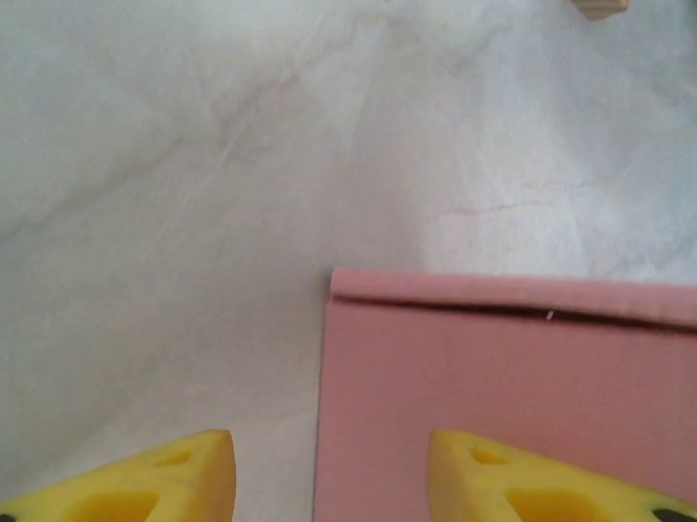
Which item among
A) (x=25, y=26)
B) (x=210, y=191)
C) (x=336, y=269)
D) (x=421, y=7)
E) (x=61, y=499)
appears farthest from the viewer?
(x=421, y=7)

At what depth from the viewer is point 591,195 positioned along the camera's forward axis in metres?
0.226

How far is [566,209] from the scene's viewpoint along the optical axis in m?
0.213

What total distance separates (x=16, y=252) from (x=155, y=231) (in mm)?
25

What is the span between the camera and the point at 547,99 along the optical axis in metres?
0.204

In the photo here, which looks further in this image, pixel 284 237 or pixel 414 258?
pixel 414 258

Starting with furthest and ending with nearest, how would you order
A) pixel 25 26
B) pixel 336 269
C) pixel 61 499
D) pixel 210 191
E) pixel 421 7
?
pixel 421 7 → pixel 336 269 → pixel 210 191 → pixel 25 26 → pixel 61 499

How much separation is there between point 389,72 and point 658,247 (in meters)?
0.193

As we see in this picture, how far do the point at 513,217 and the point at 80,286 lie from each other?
143 mm

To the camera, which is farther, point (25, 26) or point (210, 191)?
point (210, 191)

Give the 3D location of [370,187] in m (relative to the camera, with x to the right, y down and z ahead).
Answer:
(0.006, -0.020, 0.146)

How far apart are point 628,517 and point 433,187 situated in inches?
4.42

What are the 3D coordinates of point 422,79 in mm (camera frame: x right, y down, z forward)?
(22, -54, 159)

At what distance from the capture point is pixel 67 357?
0.097 metres

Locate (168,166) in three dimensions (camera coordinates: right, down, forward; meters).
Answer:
(-0.038, -0.020, 0.109)

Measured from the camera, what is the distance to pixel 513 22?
0.190 m

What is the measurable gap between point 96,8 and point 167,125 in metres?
0.025

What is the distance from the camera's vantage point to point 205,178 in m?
0.115

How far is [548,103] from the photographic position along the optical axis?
20.5cm

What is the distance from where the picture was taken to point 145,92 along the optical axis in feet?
0.348

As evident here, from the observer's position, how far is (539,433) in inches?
3.73

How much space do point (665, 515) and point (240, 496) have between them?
87mm

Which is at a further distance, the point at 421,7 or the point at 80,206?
the point at 421,7
